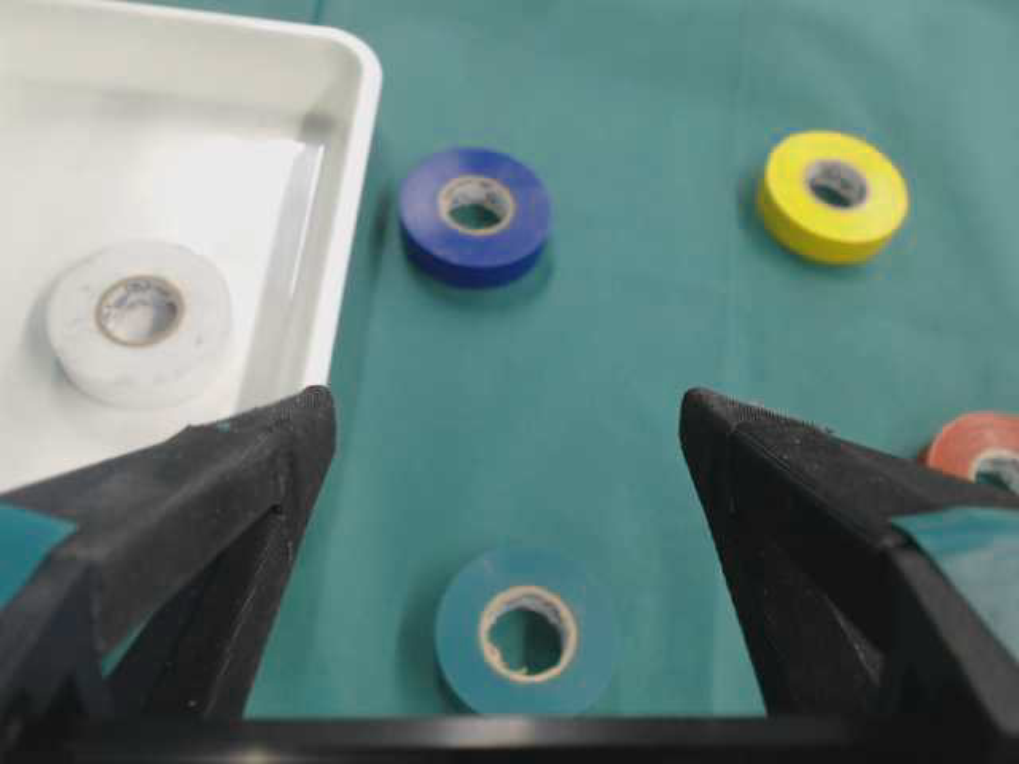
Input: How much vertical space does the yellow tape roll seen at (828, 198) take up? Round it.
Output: 0.02 metres
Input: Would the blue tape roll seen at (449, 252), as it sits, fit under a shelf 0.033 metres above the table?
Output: yes
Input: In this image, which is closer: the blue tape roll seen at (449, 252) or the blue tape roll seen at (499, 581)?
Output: the blue tape roll seen at (499, 581)
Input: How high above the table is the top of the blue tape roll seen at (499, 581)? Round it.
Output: 0.02 metres
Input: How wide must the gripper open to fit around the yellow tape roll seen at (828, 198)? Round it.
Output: 0.07 metres
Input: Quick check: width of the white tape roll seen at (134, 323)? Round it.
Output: 0.07 metres
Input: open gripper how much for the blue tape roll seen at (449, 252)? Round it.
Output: 0.07 metres
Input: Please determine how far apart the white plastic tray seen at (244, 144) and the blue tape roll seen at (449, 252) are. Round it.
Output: 0.13 metres
